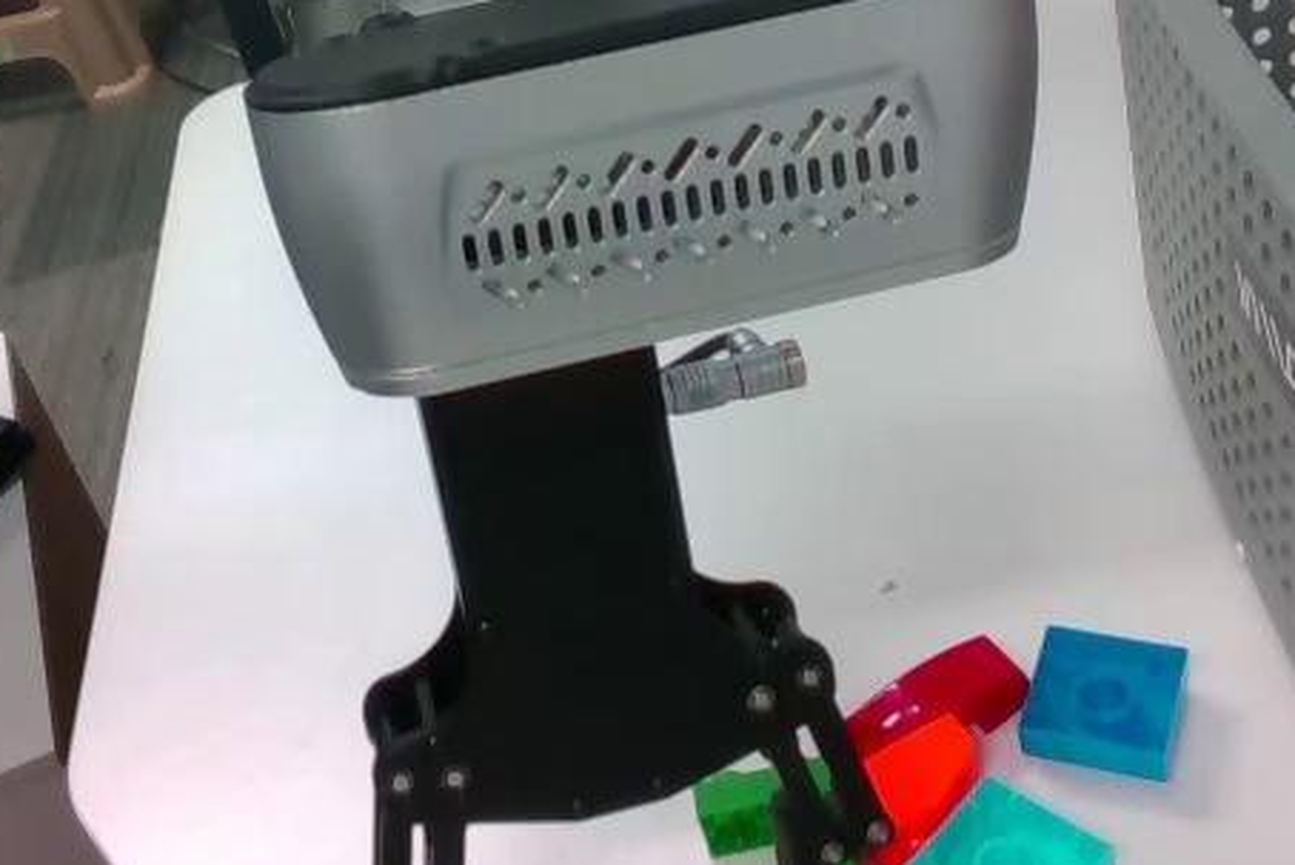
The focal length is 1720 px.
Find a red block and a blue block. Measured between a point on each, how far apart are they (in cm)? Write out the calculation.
Red block: pixel (951, 692), depth ≈ 39.9 cm
Blue block: pixel (1108, 697), depth ≈ 38.9 cm
Difference in the image plane ≈ 3.2 cm
Depth difference = 39.9 - 38.9 = 1.0 cm
Straight-line distance = sqrt(difference in the image plane^2 + depth difference^2) = sqrt(3.2^2 + 1.0^2) = 3.4 cm
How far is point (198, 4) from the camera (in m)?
2.72
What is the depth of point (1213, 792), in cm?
37.5
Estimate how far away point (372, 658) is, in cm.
47.6
